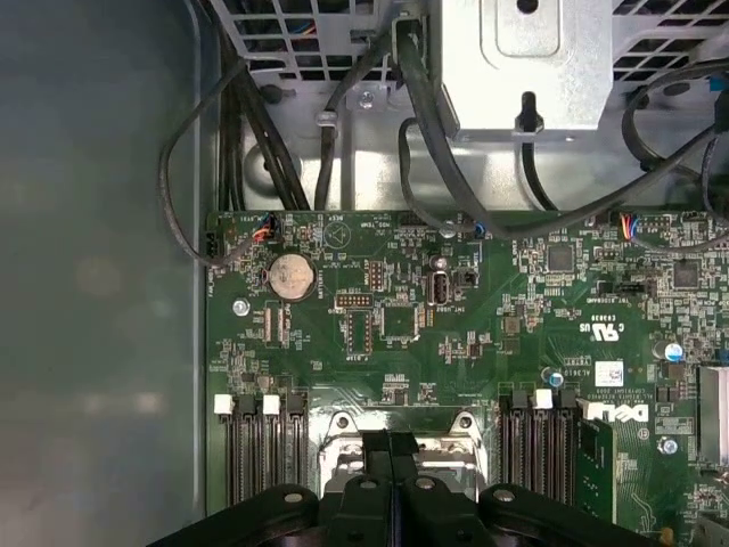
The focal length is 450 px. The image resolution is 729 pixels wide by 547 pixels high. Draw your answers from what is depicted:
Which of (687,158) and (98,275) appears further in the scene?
(687,158)

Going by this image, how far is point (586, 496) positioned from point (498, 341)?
0.244 feet

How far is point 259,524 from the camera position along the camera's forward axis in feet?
0.306

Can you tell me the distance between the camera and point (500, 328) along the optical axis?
0.207 metres

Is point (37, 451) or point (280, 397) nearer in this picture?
point (37, 451)

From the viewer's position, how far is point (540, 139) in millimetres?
134

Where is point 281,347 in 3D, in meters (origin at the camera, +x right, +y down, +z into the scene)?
(-0.038, 0.031, 0.208)

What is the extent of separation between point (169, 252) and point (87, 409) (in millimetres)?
70

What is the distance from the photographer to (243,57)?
0.191 m

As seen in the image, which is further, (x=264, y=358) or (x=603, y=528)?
(x=264, y=358)

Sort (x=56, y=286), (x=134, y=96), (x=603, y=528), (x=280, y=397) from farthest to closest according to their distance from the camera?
1. (x=280, y=397)
2. (x=134, y=96)
3. (x=56, y=286)
4. (x=603, y=528)

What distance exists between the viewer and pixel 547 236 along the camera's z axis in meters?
0.208

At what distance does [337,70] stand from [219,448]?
0.595 ft

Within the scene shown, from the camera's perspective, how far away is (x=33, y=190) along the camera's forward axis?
104 millimetres

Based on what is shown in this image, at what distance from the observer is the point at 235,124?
22.3 centimetres

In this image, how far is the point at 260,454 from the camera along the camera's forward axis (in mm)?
204

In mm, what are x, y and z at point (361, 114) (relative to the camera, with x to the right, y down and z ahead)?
(-1, -81, 222)

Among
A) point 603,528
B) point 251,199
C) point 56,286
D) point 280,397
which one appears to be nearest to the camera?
point 603,528

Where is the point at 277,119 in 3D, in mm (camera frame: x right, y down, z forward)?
(-44, -80, 226)

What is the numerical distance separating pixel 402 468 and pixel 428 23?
13.2 centimetres

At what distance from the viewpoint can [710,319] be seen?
8.13 inches

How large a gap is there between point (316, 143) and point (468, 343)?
123 mm

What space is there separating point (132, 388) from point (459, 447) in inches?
5.31
